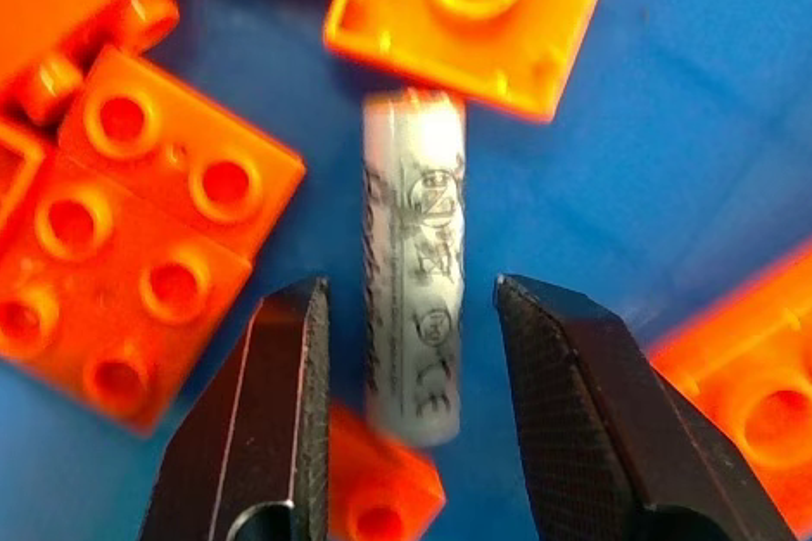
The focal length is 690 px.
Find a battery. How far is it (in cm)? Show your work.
Position in the image: (415, 260)
Edges: (414, 92), (414, 446)
Span in pixels = 446 - 92 = 354 px
True span ≈ 5.0 cm
Depth = focal length * true span / span in pixels = 690 * 5.0 / 354 = 9.7 cm
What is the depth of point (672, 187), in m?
0.100
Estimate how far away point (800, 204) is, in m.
0.099
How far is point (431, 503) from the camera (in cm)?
10.0
